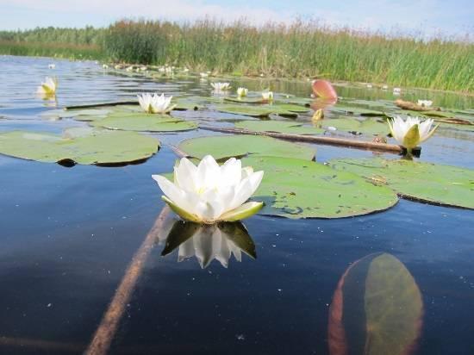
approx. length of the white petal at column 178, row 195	6.5 centimeters
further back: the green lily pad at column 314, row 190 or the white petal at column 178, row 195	the green lily pad
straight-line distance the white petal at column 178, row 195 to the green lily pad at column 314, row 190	22.0 centimeters
